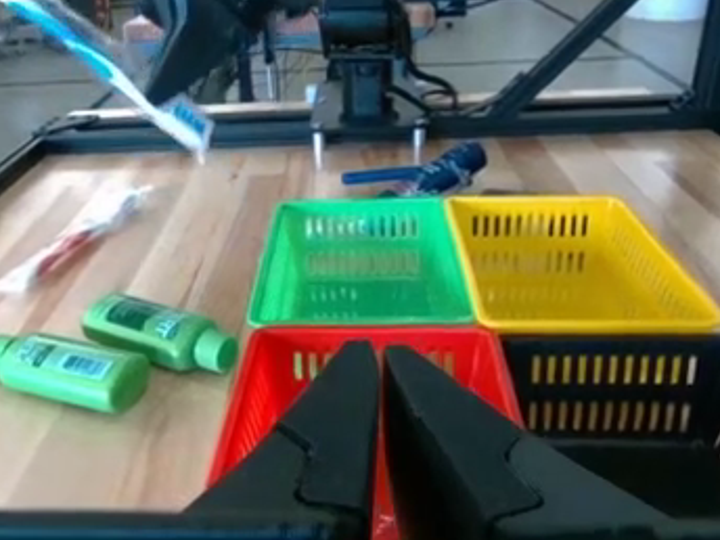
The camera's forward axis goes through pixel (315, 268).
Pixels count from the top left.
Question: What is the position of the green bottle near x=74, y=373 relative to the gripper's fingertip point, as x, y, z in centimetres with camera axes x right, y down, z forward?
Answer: (-13.7, 3.8, 25.0)

